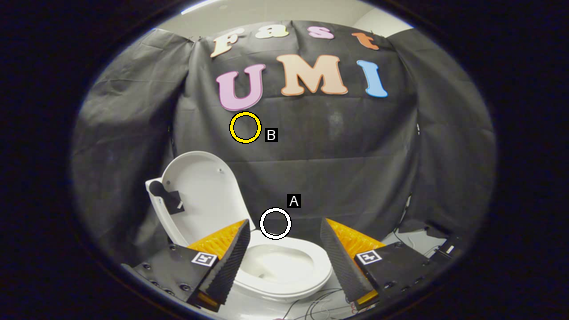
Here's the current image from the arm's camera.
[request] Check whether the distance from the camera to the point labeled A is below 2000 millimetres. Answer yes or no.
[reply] yes
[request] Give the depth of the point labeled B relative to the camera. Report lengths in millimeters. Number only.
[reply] 715
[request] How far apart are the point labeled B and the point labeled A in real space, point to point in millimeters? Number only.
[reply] 633
